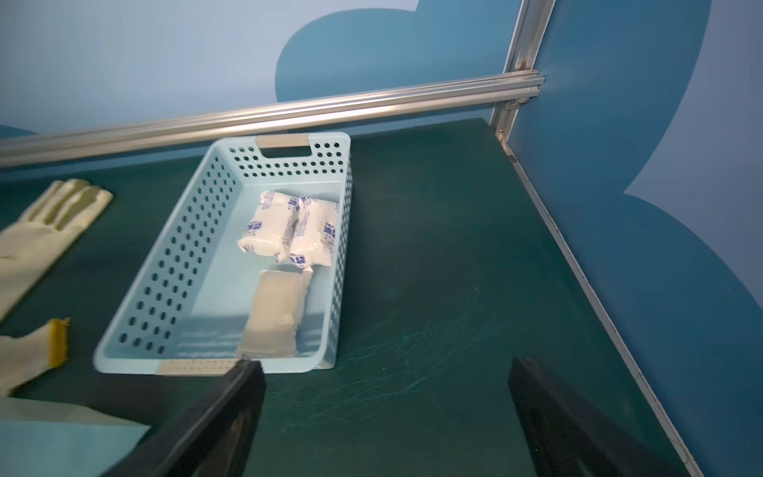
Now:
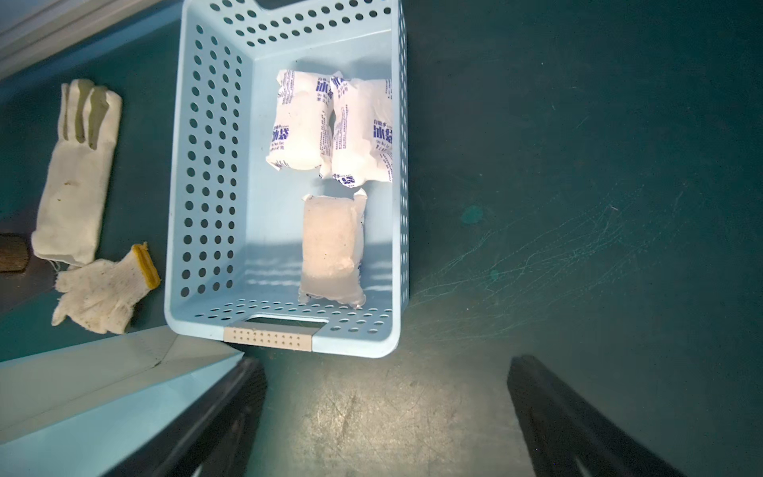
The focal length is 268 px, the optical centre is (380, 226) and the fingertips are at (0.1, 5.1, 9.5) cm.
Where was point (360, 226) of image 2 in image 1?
[303, 296]
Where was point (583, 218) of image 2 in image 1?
[460, 296]
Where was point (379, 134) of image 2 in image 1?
[327, 231]
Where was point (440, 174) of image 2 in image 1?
[369, 266]
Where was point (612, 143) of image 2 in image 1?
[471, 252]
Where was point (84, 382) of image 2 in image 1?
out of view
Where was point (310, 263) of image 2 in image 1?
[255, 318]
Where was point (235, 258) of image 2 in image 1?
[175, 326]
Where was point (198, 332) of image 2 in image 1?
[129, 369]
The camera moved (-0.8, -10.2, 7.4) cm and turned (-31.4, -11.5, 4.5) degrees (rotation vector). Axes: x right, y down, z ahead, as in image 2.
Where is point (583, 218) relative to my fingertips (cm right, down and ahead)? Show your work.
In image 1: (460, 296)
Lens distortion: small, but non-square pixels can throw off triangulation
Depth by eye ≈ 22.4 cm
Right of the camera = (x - centre x) × depth / focal length = (583 - 380) × 22.4 / 268 = 17.0 cm
Down from the camera = (y - centre y) × depth / focal length = (218 - 226) × 22.4 / 268 = -0.7 cm
From the fingertips = (right, down, depth) - fingertips = (17.0, -0.7, 22.4) - (0.1, 5.1, 9.5) = (16.9, -5.8, 12.9) cm
If I closed now, would that point be between the fingertips? no
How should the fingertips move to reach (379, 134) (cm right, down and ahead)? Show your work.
In image 1: (327, 231)
Lens distortion: small, but non-square pixels can throw off triangulation
Depth by eye ≈ 24.0 cm
Right of the camera ≈ -0.2 cm
Down from the camera ≈ -7.7 cm
From the fingertips = (right, down, depth) - fingertips = (-0.2, -7.7, 24.0) - (0.1, 5.1, 9.5) = (-0.3, -12.8, 14.5) cm
If I closed now, would that point be between the fingertips? no
